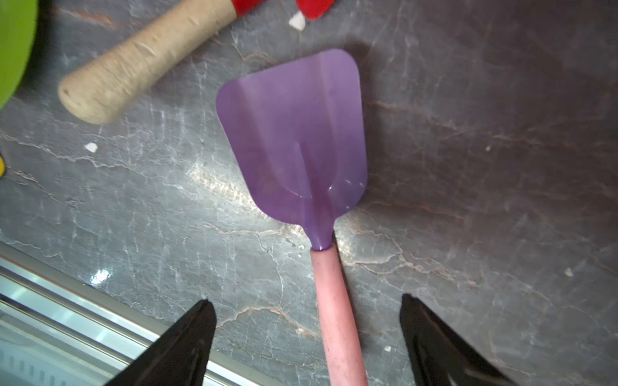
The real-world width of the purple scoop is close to 0.07 meters.
